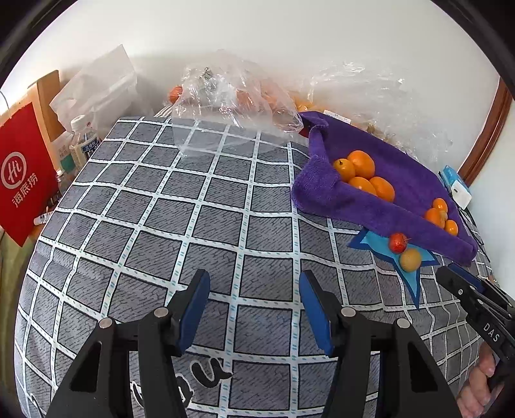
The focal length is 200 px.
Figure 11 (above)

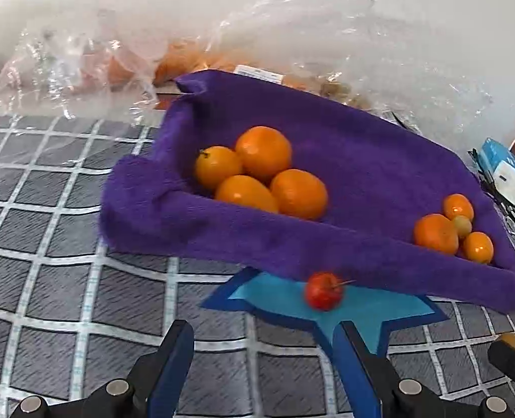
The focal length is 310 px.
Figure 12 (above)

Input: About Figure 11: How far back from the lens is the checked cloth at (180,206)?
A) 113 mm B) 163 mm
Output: B)
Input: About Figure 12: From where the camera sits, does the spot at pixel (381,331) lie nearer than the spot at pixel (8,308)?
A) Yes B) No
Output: B)
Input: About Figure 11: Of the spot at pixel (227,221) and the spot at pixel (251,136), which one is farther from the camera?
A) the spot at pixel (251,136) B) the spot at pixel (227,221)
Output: A)
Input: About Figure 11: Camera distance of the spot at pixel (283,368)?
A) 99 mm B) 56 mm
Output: A)
